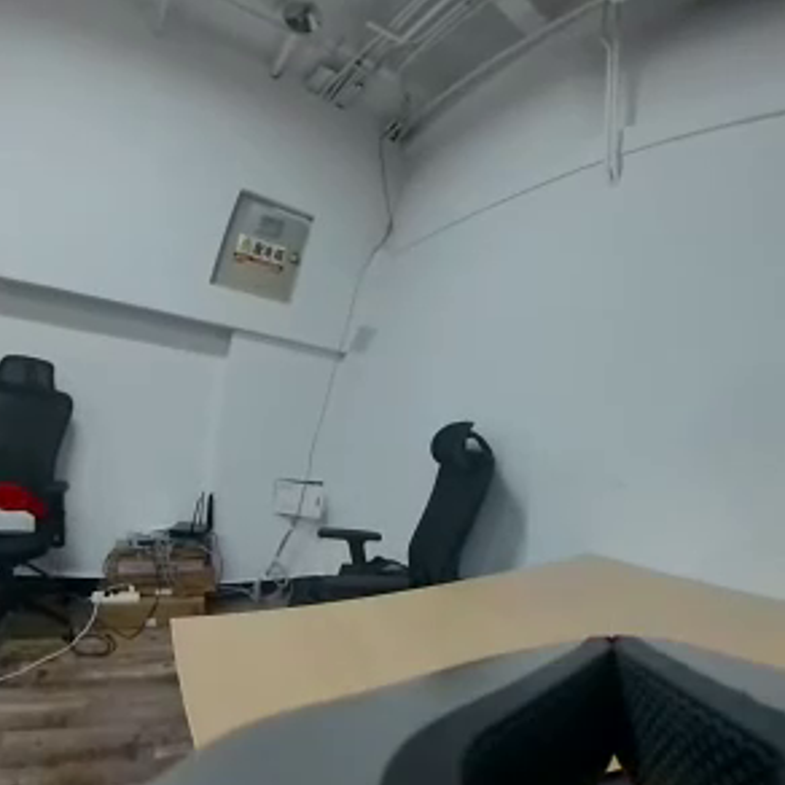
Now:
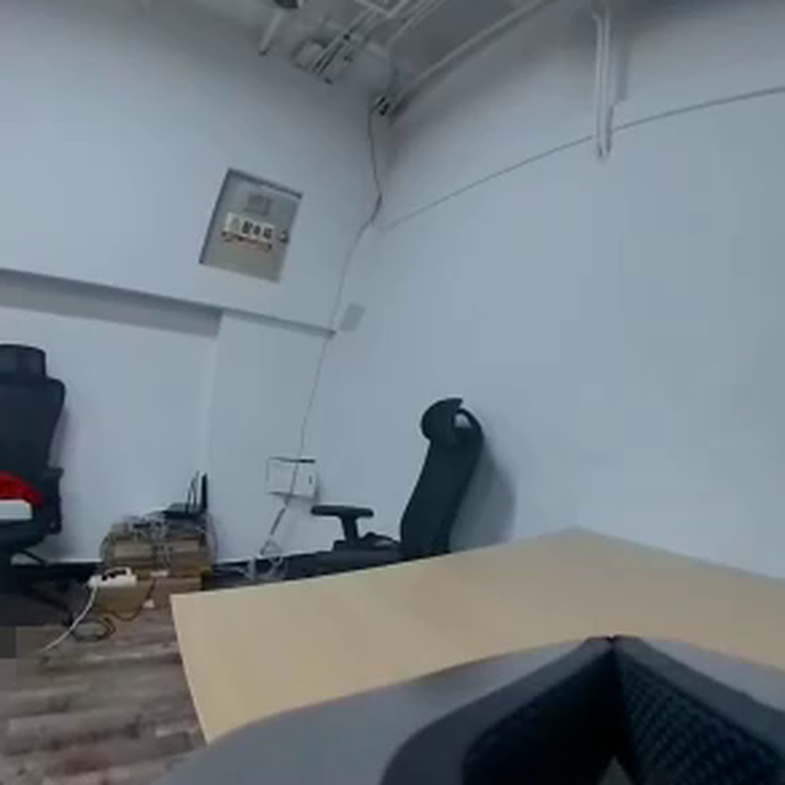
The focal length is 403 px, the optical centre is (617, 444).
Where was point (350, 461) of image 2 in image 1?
[359, 484]
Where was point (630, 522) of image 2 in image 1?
[644, 548]
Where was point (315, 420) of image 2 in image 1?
[324, 442]
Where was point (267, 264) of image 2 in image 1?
[278, 286]
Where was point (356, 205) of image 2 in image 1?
[367, 229]
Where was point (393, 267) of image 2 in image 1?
[404, 290]
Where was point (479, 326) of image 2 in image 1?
[490, 349]
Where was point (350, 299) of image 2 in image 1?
[361, 322]
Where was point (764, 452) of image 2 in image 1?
[782, 475]
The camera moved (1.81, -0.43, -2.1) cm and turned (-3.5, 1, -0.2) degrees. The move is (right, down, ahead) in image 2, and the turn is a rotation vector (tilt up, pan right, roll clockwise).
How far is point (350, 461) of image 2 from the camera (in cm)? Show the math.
Match in image 1: (359, 484)
Lens distortion: too large to triangulate
Estimated depth ≈ 210.5 cm
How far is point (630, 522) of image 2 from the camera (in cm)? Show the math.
Match in image 1: (644, 548)
Lens distortion: small
With the camera's turn undone = (644, 548) rotated by (3.5, -1, 0.2) degrees = (636, 522)
Shift in x = 636 − 630 = 6 px, too small to triangulate
Estimated depth ≈ 117.8 cm
